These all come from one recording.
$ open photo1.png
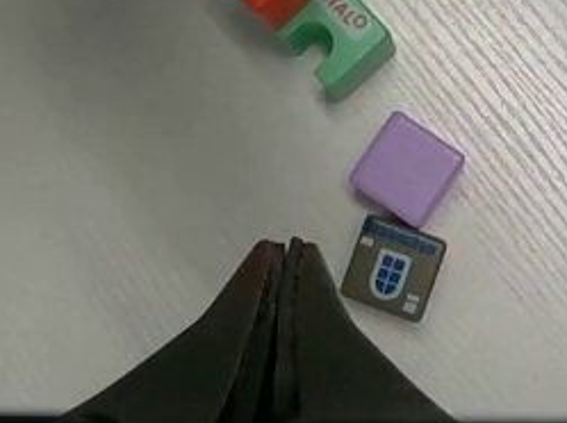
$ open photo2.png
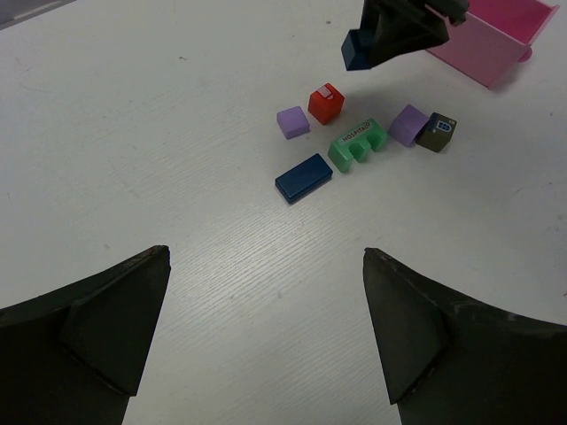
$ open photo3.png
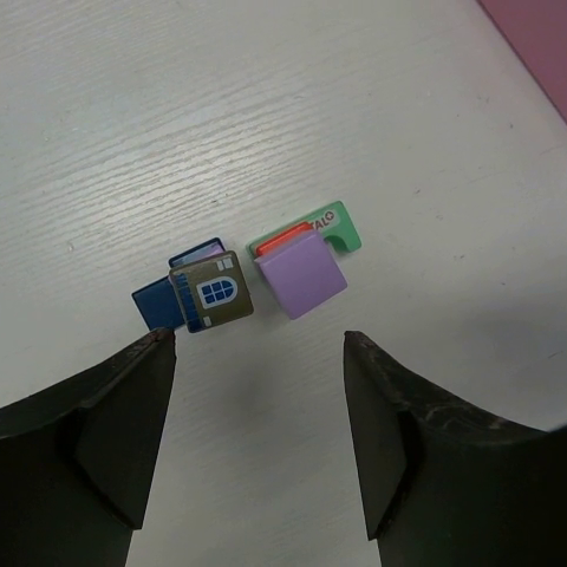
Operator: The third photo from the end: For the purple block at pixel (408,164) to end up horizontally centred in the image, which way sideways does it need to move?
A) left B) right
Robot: A
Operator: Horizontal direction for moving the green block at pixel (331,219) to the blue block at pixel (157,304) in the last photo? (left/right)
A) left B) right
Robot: A
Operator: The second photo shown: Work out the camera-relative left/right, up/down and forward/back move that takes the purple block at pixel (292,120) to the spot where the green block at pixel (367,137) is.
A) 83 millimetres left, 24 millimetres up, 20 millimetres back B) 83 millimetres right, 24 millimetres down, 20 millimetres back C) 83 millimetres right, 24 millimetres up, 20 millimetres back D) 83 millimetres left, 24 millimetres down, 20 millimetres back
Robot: B
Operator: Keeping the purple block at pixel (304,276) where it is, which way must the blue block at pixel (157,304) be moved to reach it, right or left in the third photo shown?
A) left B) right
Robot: B
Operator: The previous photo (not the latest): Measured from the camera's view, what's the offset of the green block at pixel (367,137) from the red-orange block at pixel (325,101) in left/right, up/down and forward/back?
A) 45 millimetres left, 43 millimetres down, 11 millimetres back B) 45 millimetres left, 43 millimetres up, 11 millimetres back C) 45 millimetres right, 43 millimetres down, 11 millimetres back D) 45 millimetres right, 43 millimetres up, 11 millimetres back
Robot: C
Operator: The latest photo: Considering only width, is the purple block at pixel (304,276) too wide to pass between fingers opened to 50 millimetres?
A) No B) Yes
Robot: A
